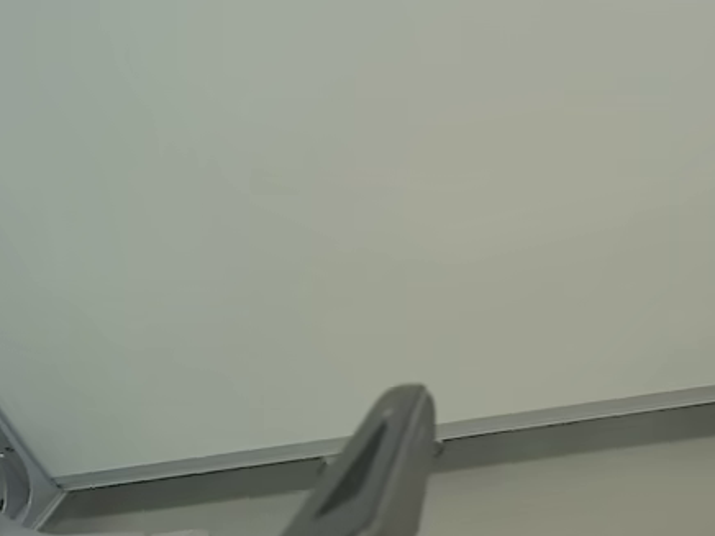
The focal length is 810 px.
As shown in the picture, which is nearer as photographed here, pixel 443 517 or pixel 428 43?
pixel 428 43

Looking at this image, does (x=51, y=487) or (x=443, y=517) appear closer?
(x=443, y=517)

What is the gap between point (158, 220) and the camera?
0.756 metres

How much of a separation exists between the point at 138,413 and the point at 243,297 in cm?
19.4

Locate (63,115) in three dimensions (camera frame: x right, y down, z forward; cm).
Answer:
(-22.7, -11.9, 72.7)

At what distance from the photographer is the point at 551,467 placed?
2.610 ft

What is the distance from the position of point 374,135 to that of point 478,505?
0.378 metres

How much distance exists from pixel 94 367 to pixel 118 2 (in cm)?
35.7

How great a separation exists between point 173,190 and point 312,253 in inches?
4.85

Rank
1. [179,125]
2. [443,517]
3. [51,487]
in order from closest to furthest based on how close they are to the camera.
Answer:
[179,125] < [443,517] < [51,487]

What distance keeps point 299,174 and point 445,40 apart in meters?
0.167

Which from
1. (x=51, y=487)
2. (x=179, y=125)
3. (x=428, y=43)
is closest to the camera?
(x=428, y=43)

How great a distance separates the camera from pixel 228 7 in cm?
65.1

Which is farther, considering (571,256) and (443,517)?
(443,517)

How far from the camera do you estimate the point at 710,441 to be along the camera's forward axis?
0.743 meters

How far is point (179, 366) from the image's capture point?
0.832 meters

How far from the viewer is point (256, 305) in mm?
776

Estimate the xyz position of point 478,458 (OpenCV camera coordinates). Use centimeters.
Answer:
(12.8, 20.6, 85.2)

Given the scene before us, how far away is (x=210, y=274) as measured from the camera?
77.1 centimetres

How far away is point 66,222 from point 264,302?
0.583 ft

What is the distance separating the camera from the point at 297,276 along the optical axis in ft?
2.462

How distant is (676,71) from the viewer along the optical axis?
58.5 centimetres

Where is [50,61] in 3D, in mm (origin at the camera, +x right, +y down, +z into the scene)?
(-229, -157, 707)
